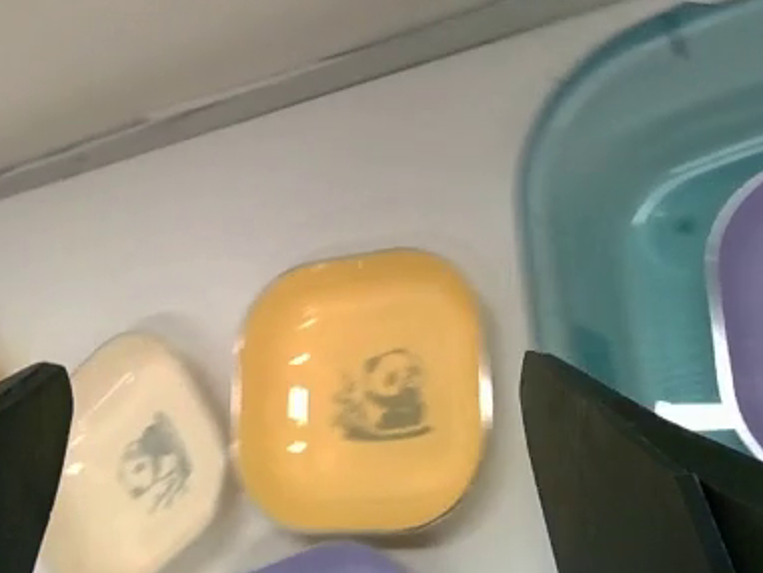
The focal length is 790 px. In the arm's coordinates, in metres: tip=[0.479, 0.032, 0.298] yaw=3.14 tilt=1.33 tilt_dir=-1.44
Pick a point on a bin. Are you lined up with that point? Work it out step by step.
Bin: at (609, 189)
Where the gripper would land if it went straight down: (588, 519)
Error right in the image ≈ 0.037 m
Error up in the image ≈ 0.150 m
Image right, in the arm's axes = (cos(yaw), sin(yaw)) = (cos(3.14), sin(3.14)) = (-1.000, 0.002)
Image up, in the arm's axes = (-sin(yaw), cos(yaw)) = (-0.002, -1.000)
Move = error right × image right + error up × image up = 0.037 × (-1.000, 0.002) + 0.150 × (-0.002, -1.000) = (-0.037, -0.150) m
Goal = tip + move = (0.479, 0.032) + (-0.037, -0.150) = (0.442, -0.118) m
Distance to move = √((-0.037)² + (-0.150)²) = 0.154 m
Lined up (within 0.02 m)? 0.154 ≥ 0.02, so no
